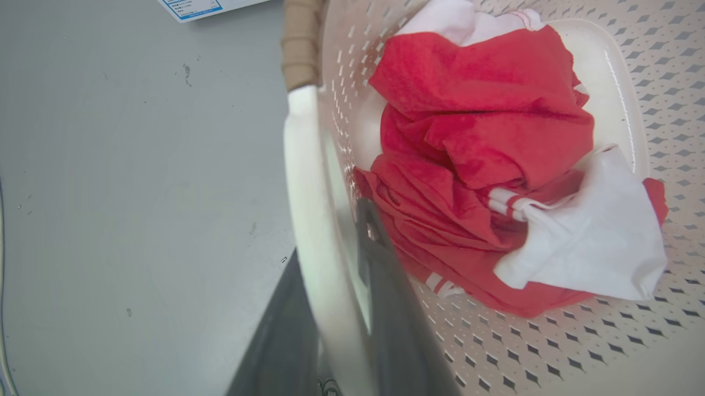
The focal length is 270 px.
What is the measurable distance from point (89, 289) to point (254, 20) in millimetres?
524

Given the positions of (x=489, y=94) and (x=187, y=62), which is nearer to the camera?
(x=489, y=94)

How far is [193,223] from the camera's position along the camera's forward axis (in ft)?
1.461

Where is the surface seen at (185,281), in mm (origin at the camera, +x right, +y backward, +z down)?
(-263, -422, 148)

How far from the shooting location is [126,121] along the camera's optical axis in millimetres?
472

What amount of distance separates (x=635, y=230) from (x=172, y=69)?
0.639 metres

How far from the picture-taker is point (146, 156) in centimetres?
46.5

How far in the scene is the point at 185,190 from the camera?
1.488 feet

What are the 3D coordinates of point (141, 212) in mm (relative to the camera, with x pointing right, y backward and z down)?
(-358, -454, 42)

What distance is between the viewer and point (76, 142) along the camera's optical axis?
47.3cm

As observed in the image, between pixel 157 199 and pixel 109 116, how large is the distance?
0.183m

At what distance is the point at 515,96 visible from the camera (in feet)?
0.530

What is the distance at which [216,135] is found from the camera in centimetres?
46.1

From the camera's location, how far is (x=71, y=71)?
1.574 feet

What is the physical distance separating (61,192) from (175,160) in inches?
9.05

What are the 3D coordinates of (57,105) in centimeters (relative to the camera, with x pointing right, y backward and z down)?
(-55.2, -47.8, -15.5)

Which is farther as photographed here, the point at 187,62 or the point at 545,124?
the point at 187,62

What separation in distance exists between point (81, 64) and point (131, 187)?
26.1 cm

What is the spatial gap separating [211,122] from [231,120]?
1.43 inches

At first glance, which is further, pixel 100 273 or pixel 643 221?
pixel 100 273

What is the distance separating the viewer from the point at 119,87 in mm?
475
